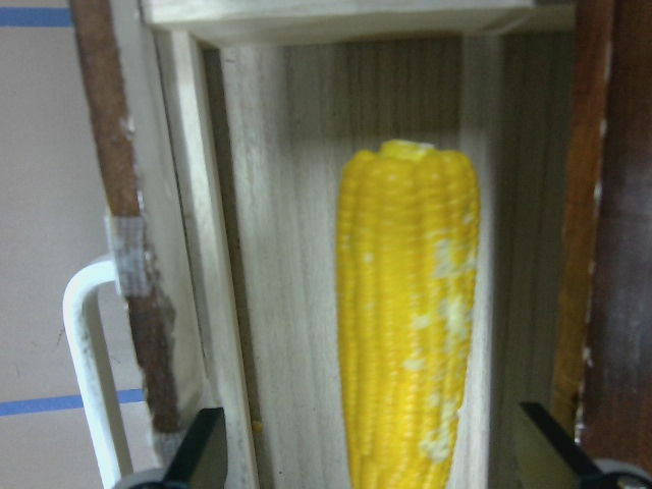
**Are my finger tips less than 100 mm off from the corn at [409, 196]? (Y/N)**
Y

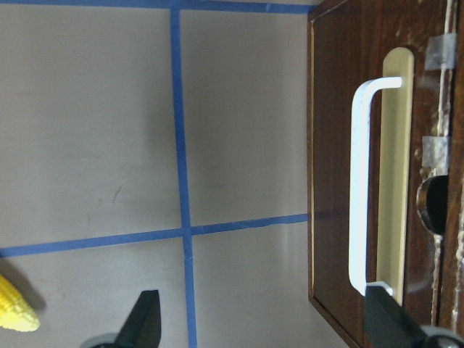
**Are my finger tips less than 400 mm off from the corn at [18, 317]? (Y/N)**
Y

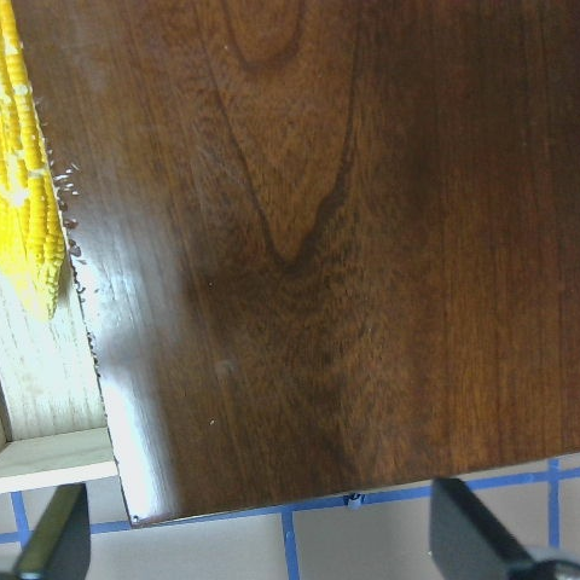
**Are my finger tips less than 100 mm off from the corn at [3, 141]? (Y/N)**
N

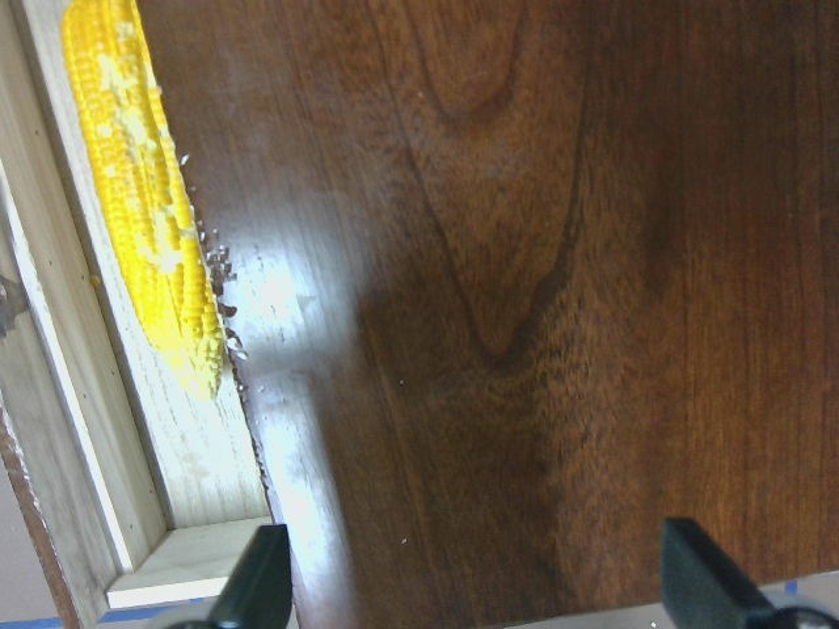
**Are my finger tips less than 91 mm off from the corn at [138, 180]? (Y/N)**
N

